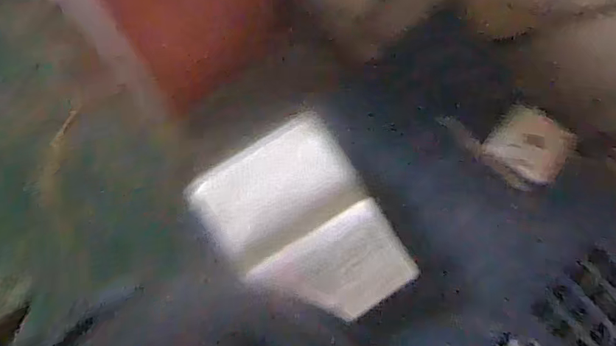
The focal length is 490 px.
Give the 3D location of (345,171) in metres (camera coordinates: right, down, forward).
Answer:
(0.053, -0.002, 0.694)

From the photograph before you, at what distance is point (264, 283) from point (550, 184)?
1.534 ft

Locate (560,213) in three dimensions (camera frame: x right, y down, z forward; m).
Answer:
(0.391, 0.063, 0.754)

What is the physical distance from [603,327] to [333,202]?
0.461 metres

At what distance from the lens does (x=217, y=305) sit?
66.7cm

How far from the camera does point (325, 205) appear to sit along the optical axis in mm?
684

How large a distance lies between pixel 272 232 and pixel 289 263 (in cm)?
5.0

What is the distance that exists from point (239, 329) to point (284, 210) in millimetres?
172

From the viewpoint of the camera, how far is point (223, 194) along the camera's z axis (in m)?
0.681

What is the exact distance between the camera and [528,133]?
75.6cm

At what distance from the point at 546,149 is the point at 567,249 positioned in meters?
0.158

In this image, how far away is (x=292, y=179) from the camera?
68.4 cm

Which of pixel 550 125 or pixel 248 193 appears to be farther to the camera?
pixel 550 125

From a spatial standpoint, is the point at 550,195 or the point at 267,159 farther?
the point at 550,195

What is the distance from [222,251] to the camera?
67.6 centimetres

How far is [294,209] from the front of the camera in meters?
0.684

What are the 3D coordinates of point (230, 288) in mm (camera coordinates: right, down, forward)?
(-107, 160, 671)

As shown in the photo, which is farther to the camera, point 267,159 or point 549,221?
point 549,221

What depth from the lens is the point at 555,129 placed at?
2.491 feet

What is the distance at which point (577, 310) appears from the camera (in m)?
0.752

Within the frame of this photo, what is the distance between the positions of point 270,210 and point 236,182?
0.063 metres
